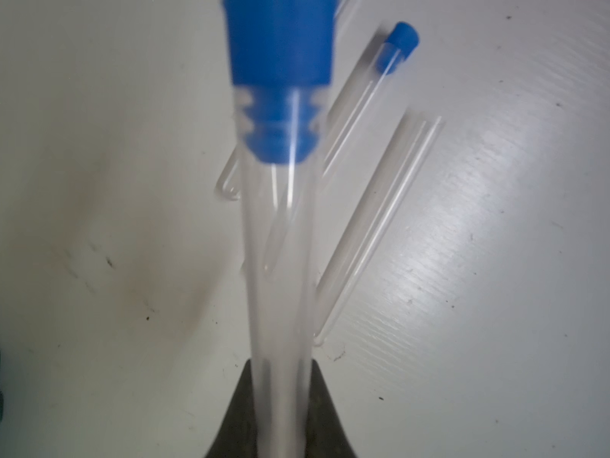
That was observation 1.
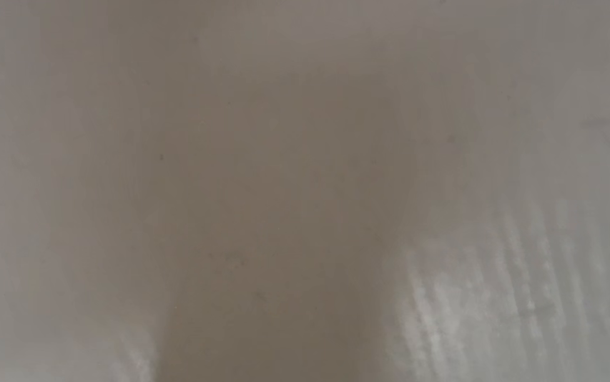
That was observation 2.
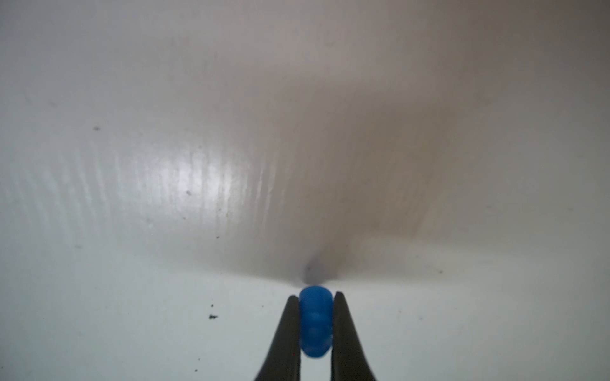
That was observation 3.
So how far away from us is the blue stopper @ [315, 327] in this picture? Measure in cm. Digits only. 8.4
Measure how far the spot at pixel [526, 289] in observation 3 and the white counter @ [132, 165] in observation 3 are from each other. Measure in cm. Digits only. 20.4
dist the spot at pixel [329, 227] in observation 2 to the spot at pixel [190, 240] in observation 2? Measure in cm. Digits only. 2.4
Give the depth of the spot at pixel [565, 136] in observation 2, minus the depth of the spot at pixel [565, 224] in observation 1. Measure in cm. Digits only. -8.8
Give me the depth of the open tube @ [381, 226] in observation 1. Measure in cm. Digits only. 16.8
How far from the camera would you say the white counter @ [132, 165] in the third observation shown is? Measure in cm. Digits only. 7.5
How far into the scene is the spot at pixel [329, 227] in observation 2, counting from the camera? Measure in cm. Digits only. 8.5
